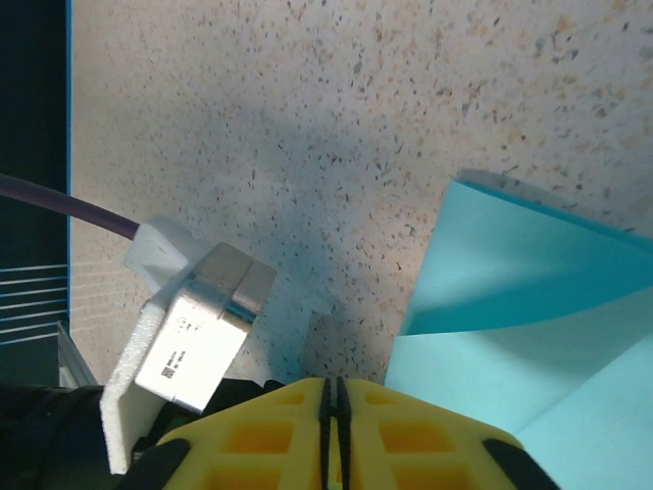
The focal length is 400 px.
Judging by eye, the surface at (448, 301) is 0.145 m from the camera.
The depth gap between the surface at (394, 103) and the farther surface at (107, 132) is 0.237 m.
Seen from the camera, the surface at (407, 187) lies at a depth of 0.154 m.
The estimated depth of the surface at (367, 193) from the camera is 0.168 m.
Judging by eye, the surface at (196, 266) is 0.122 m from the camera.
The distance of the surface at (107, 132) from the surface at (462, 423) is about 0.430 m.
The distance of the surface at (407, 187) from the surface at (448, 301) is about 0.046 m.
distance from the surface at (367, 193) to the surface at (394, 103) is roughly 0.037 m
